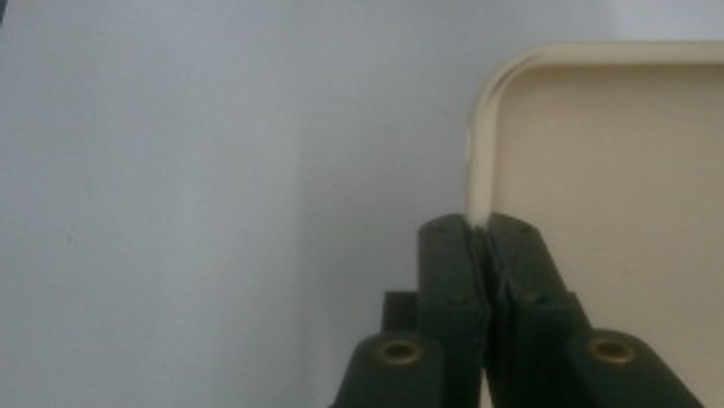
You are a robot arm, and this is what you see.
| the spot at [570, 37] camera depth | 23 cm |
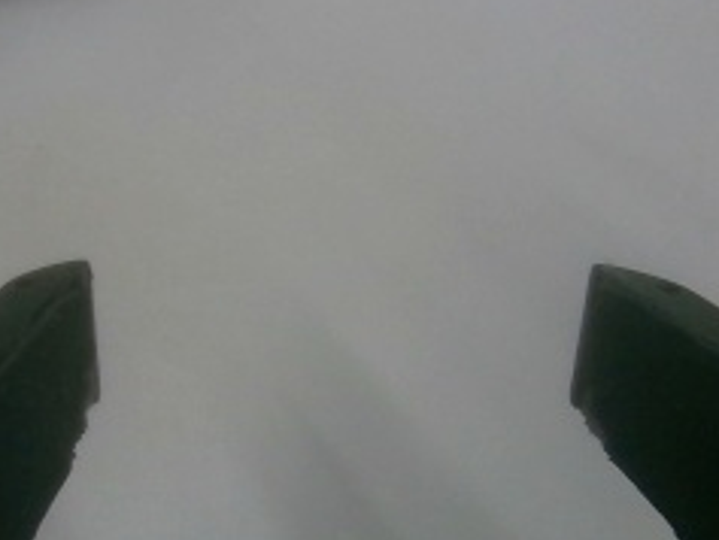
| the spot at [386, 171] camera depth | 24 cm |
